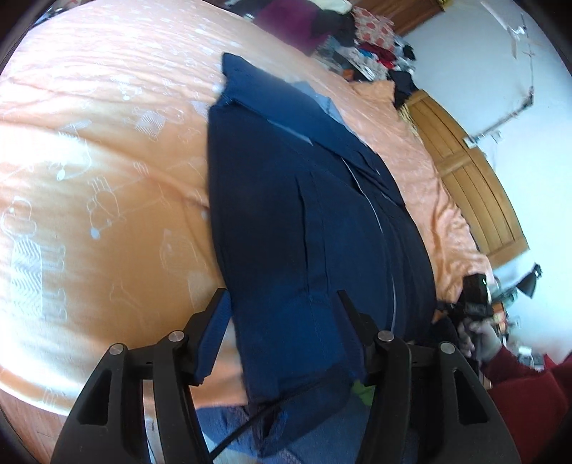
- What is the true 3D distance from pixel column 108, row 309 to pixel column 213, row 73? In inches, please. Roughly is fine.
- 13 inches
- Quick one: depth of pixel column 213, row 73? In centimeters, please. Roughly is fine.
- 26 centimeters
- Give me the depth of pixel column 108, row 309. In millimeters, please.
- 73 millimeters
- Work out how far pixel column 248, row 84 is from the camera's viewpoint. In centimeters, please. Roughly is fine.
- 27 centimeters
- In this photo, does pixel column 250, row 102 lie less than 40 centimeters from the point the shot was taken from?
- yes
